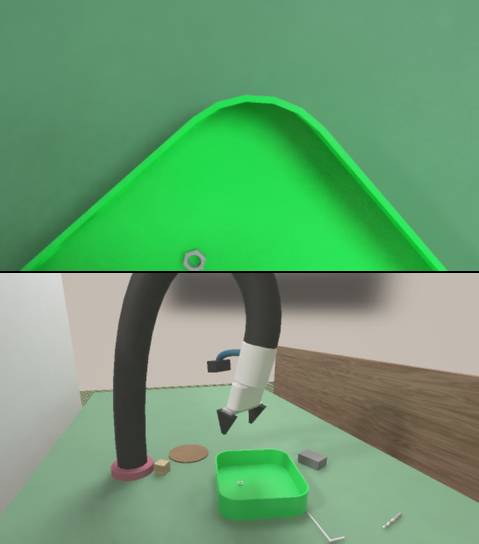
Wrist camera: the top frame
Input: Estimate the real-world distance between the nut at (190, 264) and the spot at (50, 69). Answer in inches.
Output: 4.5 inches.
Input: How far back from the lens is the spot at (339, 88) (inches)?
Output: 8.7 inches.
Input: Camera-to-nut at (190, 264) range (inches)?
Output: 8.8 inches.
